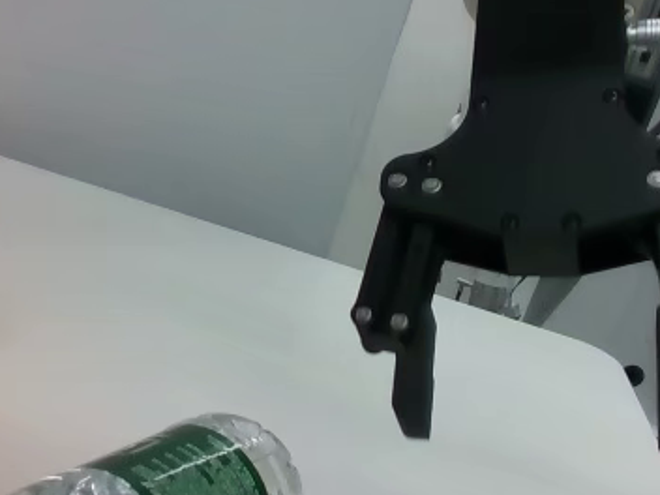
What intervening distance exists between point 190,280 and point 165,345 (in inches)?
4.23

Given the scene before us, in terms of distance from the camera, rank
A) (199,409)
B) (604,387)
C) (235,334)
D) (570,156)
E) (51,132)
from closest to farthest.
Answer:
(570,156) < (199,409) < (235,334) < (604,387) < (51,132)

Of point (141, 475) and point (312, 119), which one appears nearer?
point (141, 475)

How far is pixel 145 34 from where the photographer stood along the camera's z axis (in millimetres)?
855

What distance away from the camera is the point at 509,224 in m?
0.326

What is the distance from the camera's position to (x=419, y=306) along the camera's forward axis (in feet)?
1.086

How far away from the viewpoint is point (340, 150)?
0.910 m

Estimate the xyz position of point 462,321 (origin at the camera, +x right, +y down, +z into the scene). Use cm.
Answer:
(8.9, 5.0, 77.9)

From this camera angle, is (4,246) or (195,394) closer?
(195,394)

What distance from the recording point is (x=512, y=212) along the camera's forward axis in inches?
12.87

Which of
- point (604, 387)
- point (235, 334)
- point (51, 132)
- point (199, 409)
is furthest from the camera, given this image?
point (51, 132)

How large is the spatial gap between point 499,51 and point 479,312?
465mm

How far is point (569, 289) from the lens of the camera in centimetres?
210.1

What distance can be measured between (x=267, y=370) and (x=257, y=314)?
77mm

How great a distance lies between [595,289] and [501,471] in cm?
162.6

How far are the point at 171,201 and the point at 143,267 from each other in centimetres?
22.3

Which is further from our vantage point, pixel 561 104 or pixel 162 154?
pixel 162 154

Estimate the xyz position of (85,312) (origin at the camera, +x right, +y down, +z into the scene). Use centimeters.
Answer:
(-13.0, 3.4, 59.9)

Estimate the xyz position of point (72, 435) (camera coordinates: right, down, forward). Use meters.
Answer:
(-0.108, 0.079, 0.476)

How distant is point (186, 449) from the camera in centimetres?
37.2

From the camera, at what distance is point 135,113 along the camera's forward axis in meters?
0.876

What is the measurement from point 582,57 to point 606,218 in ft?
0.193

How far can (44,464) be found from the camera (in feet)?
1.473
